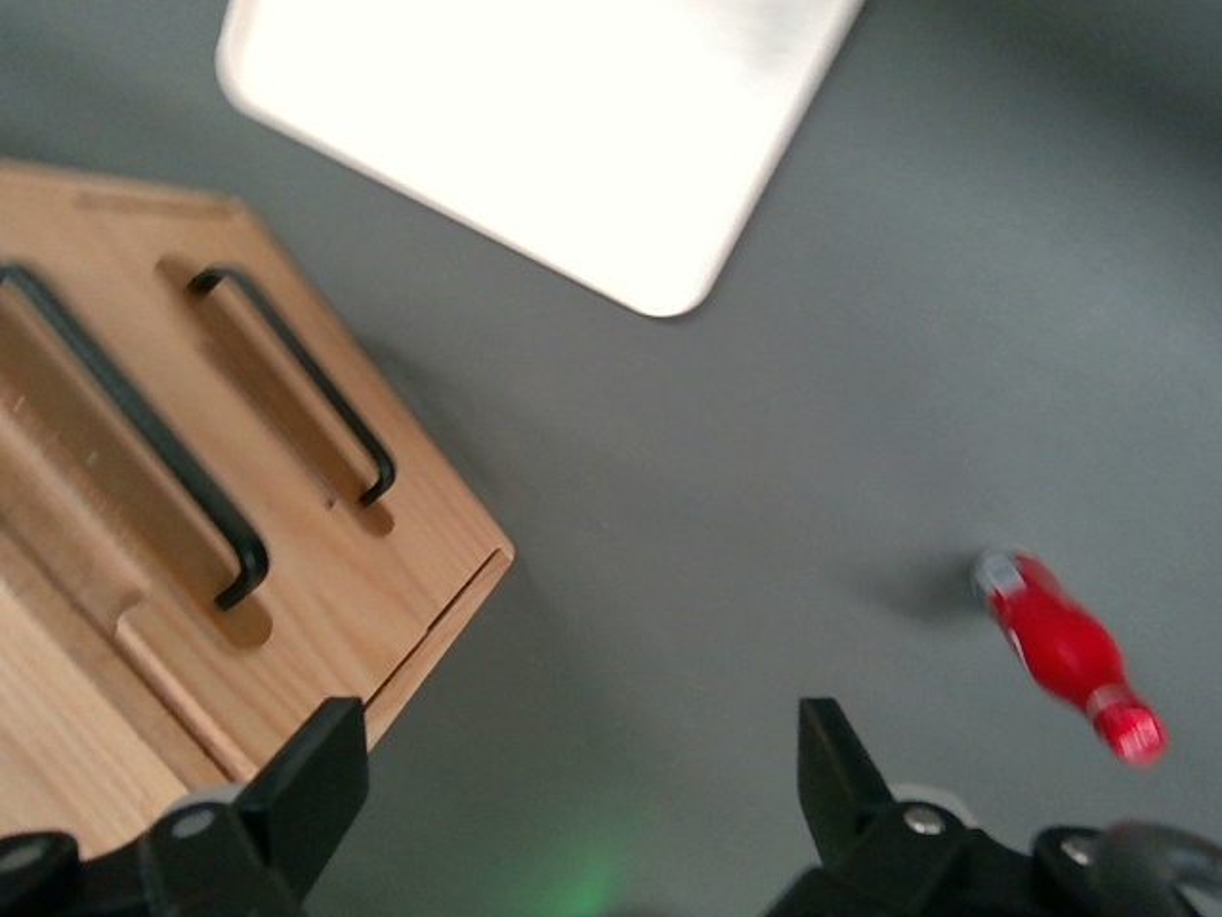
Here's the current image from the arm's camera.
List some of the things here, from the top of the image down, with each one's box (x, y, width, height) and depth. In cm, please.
1. white tray: [218, 0, 643, 317], 50.4 cm
2. wooden drawer cabinet: [0, 162, 512, 690], 27.0 cm
3. red bottle: [974, 550, 193, 216], 43.2 cm

